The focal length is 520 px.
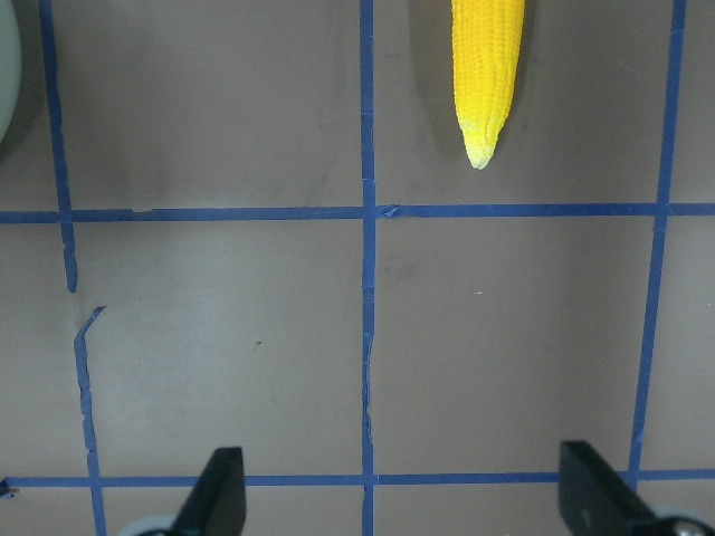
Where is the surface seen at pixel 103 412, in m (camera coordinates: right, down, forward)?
(-0.226, 0.126, 0.457)

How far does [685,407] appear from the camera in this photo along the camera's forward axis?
46.1cm

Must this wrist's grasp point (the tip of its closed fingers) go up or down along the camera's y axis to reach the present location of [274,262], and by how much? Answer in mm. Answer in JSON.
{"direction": "up", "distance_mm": 63}

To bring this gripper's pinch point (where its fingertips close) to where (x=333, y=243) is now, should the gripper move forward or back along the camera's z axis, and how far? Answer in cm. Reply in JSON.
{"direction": "forward", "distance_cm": 26.7}

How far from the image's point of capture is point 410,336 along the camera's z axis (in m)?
0.445

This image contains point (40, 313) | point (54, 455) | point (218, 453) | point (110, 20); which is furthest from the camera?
point (54, 455)

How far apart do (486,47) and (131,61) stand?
0.868 ft

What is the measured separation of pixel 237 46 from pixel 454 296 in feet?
0.861

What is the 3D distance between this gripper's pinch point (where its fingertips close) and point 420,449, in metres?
0.327

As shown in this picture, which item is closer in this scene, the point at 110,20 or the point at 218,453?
the point at 218,453

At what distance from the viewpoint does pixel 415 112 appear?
15.98 inches

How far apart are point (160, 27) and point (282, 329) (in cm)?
25.5

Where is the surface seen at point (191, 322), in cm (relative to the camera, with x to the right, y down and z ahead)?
(-14.2, 4.4, 44.0)

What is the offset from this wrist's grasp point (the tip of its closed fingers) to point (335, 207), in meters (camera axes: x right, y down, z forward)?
(-0.031, -0.109, 0.260)

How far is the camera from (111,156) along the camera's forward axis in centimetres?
41.0

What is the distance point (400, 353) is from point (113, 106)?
0.305m

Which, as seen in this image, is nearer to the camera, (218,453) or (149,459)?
(218,453)

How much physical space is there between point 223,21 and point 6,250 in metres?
0.258

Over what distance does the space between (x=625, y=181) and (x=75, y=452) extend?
528 mm

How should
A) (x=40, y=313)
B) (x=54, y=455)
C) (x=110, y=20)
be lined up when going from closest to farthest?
(x=110, y=20) < (x=40, y=313) < (x=54, y=455)

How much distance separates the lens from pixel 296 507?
47.9cm

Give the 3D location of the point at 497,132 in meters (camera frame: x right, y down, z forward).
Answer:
(0.101, -0.100, 0.378)

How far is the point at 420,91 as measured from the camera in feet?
1.320

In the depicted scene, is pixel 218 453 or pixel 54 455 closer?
pixel 218 453

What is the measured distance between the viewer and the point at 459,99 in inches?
14.76

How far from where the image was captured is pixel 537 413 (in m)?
0.461

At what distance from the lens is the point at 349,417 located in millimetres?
460
